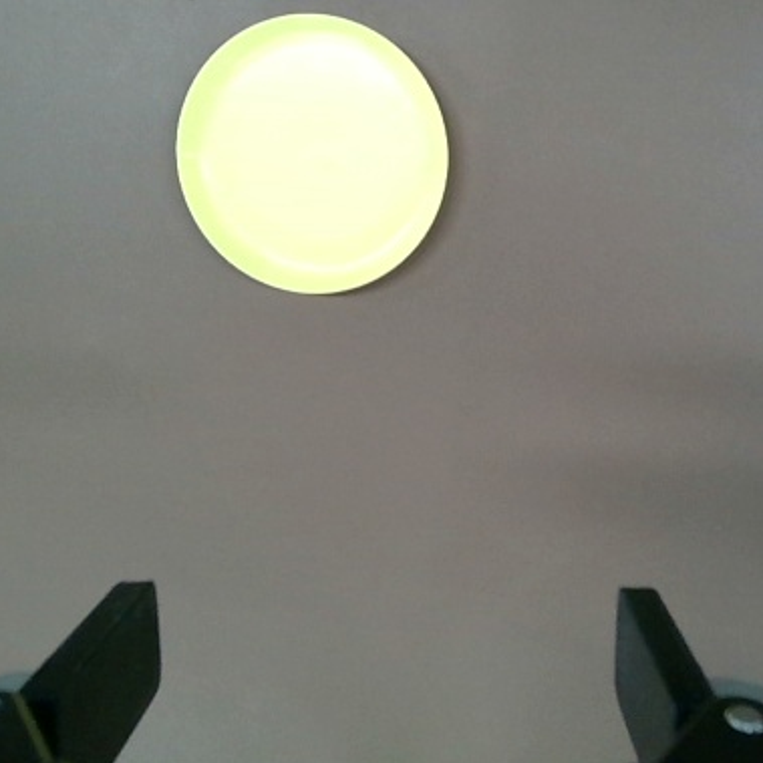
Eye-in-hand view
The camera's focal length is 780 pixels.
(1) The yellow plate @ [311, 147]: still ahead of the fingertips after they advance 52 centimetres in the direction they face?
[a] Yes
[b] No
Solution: [b] No
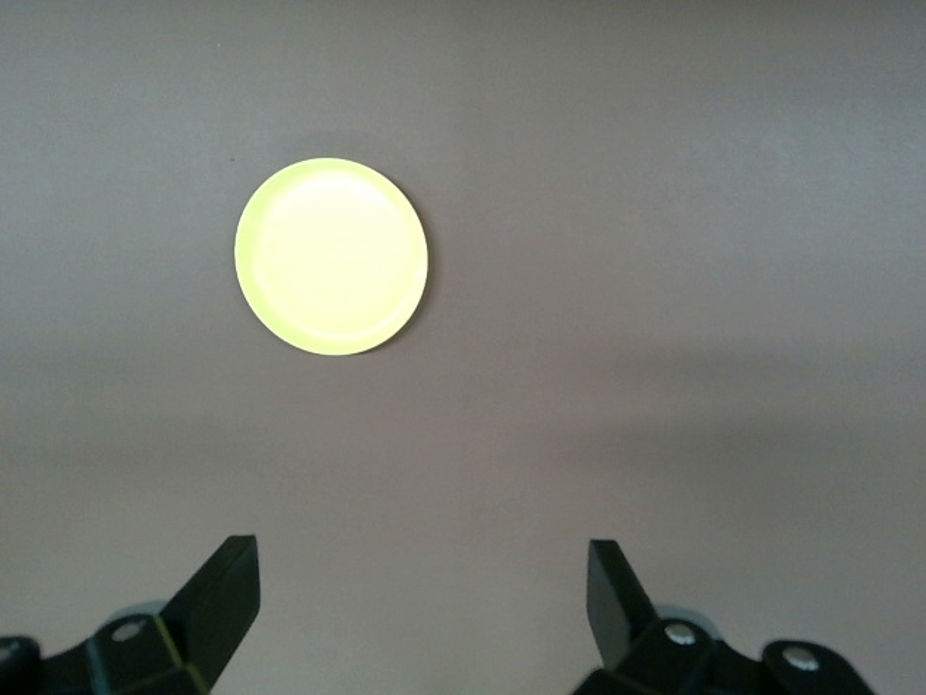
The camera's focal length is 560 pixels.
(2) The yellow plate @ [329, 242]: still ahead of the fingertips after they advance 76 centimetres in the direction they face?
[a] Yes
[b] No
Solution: [b] No
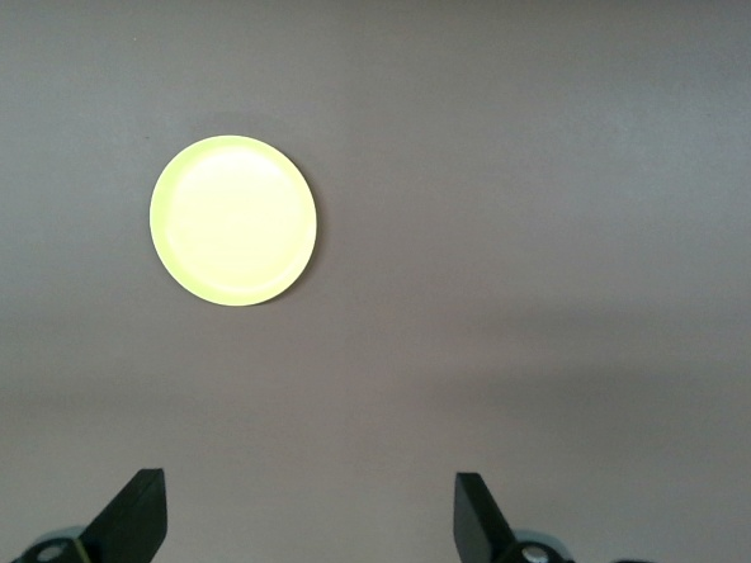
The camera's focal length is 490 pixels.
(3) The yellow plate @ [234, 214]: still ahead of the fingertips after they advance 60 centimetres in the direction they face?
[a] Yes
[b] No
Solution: [b] No
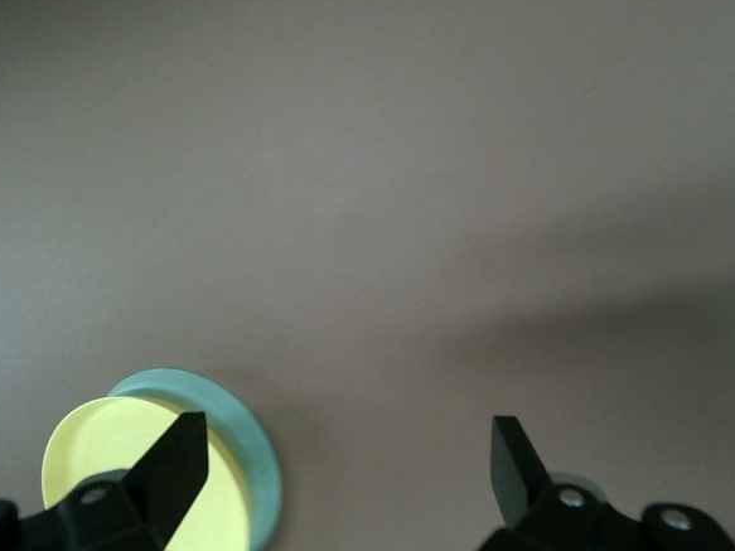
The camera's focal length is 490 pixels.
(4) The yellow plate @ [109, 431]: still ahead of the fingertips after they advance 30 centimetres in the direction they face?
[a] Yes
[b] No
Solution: [b] No
